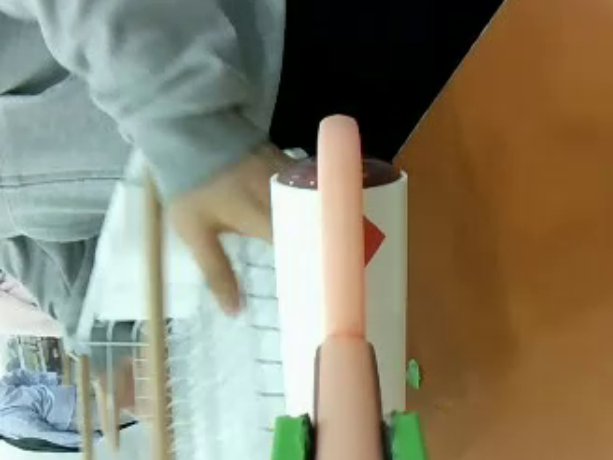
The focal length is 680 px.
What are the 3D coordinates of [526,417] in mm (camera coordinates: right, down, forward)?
(170, 144, 491)

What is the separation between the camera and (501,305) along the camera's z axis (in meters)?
0.511

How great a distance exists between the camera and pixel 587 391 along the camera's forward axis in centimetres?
43.2

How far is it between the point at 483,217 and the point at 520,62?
12.7 cm

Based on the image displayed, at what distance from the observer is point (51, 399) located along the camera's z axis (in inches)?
153.92

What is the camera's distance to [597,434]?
424 mm

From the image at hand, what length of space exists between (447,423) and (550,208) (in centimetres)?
23.7

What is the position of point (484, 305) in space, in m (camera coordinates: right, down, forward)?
(0.143, 0.060, 0.530)

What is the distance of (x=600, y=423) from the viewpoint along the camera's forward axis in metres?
0.421

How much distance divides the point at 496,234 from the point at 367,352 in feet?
1.201

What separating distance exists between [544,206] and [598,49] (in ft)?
0.390

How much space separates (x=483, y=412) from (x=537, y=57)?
29.1 cm

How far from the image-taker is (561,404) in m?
0.456

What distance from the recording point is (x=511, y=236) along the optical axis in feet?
1.623

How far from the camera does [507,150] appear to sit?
0.491 meters

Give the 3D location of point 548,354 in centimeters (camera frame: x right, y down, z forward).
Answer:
(17.6, 8.9, 46.6)

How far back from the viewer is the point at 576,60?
41.9 cm
